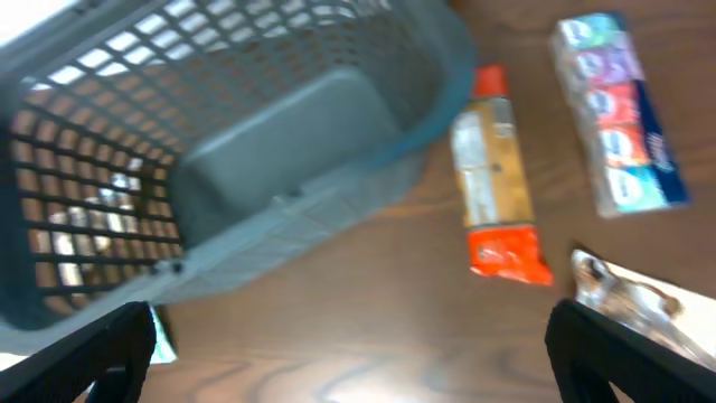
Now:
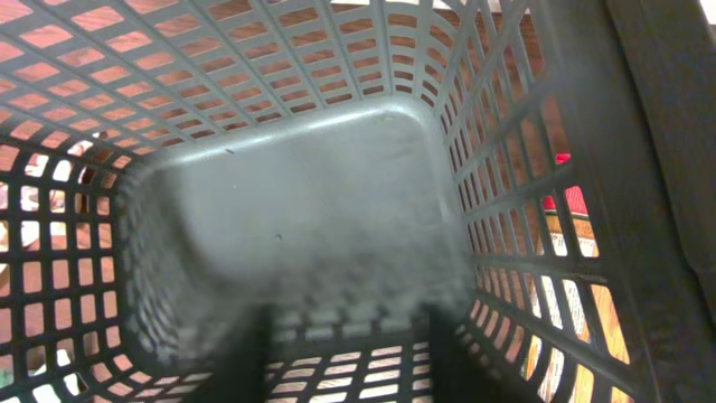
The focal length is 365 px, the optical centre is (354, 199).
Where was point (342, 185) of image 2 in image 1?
[318, 130]
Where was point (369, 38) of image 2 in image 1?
[308, 24]
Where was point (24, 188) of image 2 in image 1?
[116, 173]
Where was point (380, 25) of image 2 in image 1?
[311, 14]
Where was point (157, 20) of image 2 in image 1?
[195, 34]
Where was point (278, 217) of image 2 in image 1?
[281, 164]
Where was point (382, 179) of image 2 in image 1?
[342, 119]
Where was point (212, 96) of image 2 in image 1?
[224, 88]
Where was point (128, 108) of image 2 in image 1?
[174, 106]
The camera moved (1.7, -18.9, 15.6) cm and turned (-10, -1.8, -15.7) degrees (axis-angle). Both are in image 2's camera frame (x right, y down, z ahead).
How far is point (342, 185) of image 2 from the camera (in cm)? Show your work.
In image 1: (318, 130)
Lens distortion: small
Corrected for the turn = (318, 130) rotated by (10, 1.8, 15.7) degrees = (358, 56)
Disparity in y = 56 - 185 = -129 px
Pixels from centre = 56 - 199 = -143 px
Depth = (focal length * move down - pixels from centre * move ahead) / disparity = (365 * (-18.9) - (-143) * 15.6) / (-129) = (-6898.5 - (-2230.8)) / (-129) = -4667.7 / (-129) = 36.2 cm
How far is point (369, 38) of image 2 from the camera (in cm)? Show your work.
In image 1: (308, 24)
Lens distortion: small
Corrected for the turn = (308, 24) rotated by (10, 1.8, 15.7) degrees = (379, -67)
Disparity in y = -67 - 38 = -105 px
Pixels from centre = -67 - 199 = -266 px
Depth = (focal length * move down - pixels from centre * move ahead) / disparity = (365 * (-18.9) - (-266) * 15.6) / (-105) = (-6898.5 - (-4149.6)) / (-105) = -2748.9 / (-105) = 26.2 cm
